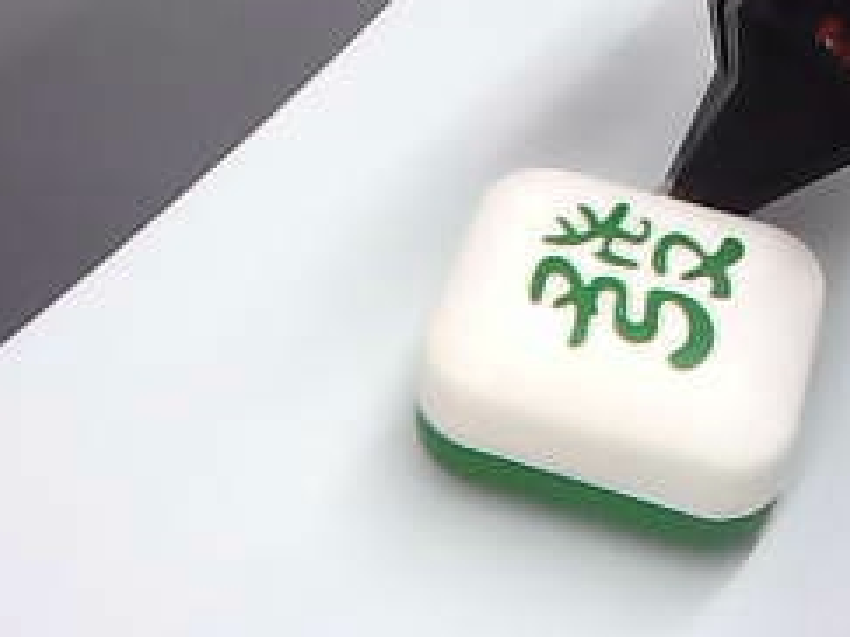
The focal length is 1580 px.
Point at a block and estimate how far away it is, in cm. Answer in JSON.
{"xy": [620, 337], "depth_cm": 43.1}
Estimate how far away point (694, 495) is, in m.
0.423
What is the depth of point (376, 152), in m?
0.546
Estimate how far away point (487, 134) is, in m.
0.556
